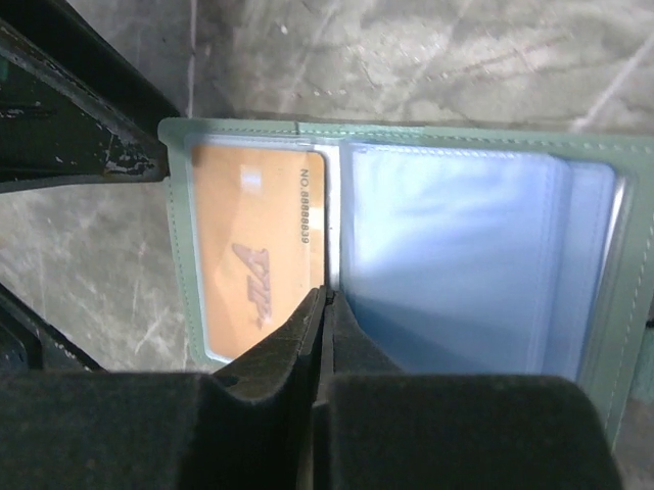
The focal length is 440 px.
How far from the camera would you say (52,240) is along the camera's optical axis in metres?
0.275

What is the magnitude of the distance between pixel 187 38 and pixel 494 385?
173 mm

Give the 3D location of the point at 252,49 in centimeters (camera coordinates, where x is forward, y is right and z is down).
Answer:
(15.1, -2.5, -6.6)

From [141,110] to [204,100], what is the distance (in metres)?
0.024

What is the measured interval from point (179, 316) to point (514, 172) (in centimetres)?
16.8

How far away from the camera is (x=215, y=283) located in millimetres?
177

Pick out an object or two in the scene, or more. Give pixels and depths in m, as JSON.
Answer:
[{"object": "orange card", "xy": [254, 240], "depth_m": 0.160}]

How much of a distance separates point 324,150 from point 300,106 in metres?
0.019

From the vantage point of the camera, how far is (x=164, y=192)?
0.199m

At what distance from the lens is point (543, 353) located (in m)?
0.113

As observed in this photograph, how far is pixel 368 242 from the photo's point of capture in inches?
5.34

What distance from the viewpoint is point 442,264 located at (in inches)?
4.83

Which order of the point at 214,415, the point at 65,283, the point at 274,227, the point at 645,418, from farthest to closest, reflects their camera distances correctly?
1. the point at 65,283
2. the point at 274,227
3. the point at 645,418
4. the point at 214,415

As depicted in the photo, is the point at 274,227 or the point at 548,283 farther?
the point at 274,227

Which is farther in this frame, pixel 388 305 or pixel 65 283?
pixel 65 283

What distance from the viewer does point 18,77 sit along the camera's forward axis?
0.414 ft

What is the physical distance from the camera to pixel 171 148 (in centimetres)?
17.0

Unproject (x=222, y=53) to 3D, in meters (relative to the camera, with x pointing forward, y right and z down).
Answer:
(0.159, -0.037, -0.068)
